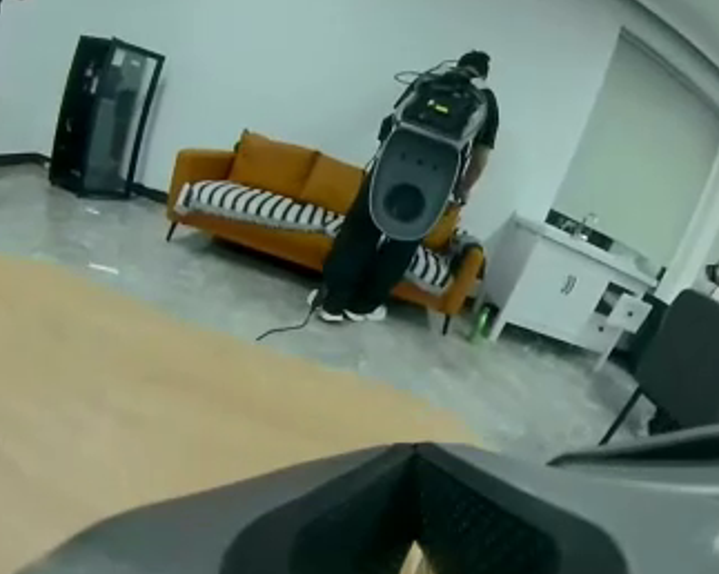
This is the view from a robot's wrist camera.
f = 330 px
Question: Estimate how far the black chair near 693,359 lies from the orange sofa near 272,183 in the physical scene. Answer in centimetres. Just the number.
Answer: 215.3

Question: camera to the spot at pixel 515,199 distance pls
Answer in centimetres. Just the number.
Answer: 211.1

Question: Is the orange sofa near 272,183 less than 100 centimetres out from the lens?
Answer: No.

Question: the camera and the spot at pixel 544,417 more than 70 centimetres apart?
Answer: Yes.

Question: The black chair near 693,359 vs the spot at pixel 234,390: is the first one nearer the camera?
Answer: No.

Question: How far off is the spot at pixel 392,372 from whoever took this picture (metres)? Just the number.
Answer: 1.365

